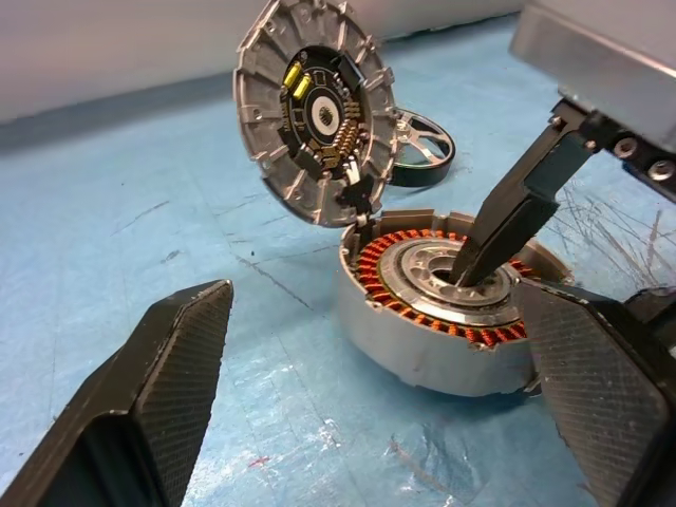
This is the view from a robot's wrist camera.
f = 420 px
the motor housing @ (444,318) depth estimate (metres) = 0.152
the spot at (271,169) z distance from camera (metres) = 0.170
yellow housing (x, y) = no yellow housing visible
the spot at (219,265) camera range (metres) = 0.240
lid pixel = (314,107)
